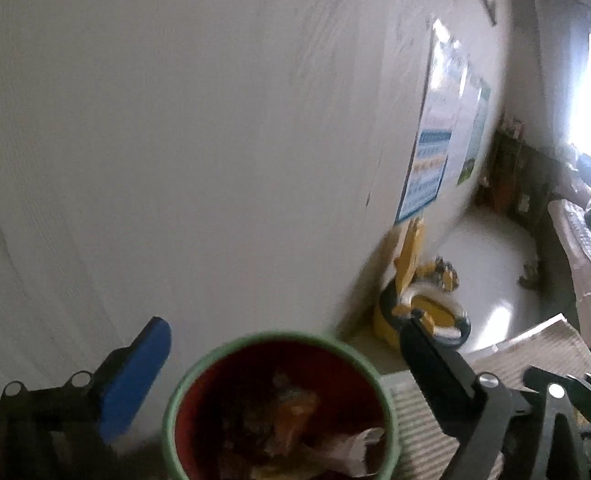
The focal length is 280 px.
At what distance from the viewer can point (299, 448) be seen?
30.1cm

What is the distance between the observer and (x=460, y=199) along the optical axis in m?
1.472

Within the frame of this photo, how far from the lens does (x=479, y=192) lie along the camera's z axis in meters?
2.072

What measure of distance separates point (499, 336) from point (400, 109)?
1.037 meters

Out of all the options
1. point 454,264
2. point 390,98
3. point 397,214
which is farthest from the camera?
point 454,264

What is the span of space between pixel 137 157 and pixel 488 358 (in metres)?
0.528

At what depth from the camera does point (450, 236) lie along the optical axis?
1580 millimetres

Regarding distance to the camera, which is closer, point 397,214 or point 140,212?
point 140,212

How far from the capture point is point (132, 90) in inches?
7.31

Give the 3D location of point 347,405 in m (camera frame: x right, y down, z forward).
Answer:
(0.064, 0.201, 0.300)

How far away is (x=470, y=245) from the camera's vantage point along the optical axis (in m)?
1.532

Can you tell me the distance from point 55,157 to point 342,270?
23.34 inches

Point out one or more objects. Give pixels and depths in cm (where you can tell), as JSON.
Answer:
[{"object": "bin", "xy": [281, 429], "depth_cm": 30.4}, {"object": "white wall", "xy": [148, 117], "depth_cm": 20.9}, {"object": "yellow toy", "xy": [419, 300]}]

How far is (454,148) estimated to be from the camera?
942mm

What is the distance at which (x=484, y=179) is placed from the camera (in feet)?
6.540

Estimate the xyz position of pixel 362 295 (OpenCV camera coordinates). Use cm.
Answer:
(20.7, 17.1, 84.4)

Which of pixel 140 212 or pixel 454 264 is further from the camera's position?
pixel 454 264

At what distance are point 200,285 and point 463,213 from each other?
1991mm
